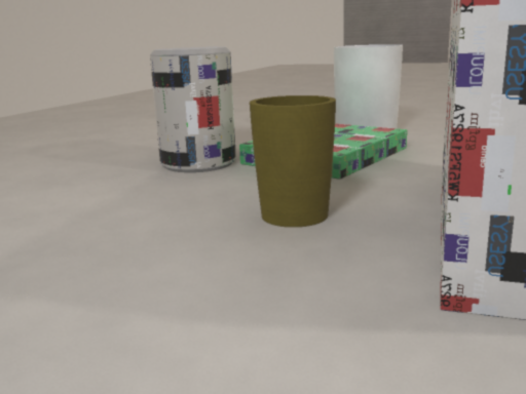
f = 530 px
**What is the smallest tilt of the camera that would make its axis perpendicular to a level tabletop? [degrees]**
73°

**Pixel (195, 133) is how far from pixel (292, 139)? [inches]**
6.8 inches

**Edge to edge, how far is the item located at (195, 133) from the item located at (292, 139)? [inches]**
4.6 inches

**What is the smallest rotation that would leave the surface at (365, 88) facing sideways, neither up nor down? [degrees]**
2°

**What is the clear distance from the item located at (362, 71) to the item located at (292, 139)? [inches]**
9.6 inches

